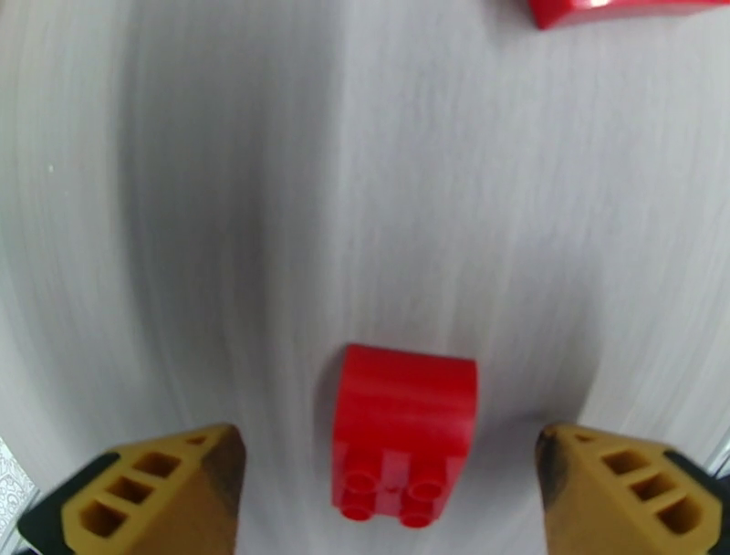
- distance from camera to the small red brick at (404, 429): 7.6 cm
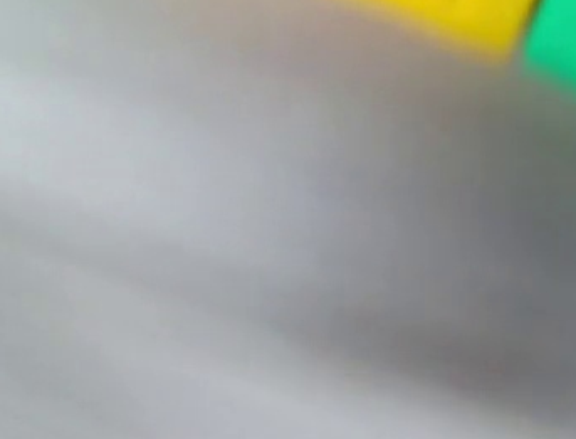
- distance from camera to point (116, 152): 18.2 cm
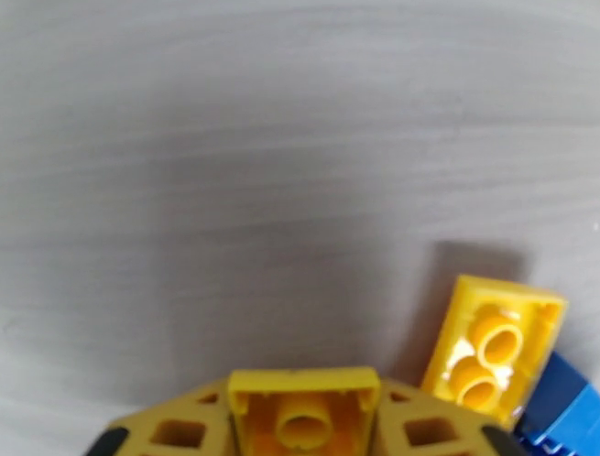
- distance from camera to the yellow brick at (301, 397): 7.2 cm
